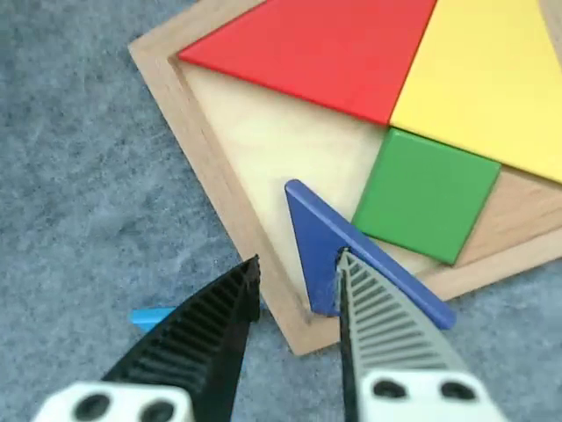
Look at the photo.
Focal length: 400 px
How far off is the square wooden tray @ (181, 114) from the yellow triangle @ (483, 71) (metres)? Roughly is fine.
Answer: 0.09 metres
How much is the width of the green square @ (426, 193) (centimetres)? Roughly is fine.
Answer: 4 centimetres
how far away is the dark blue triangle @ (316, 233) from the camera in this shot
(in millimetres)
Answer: 130 millimetres
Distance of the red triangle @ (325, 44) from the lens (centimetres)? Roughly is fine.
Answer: 12 centimetres
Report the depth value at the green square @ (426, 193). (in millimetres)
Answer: 124 millimetres
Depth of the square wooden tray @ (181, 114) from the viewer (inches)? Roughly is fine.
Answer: 5 inches
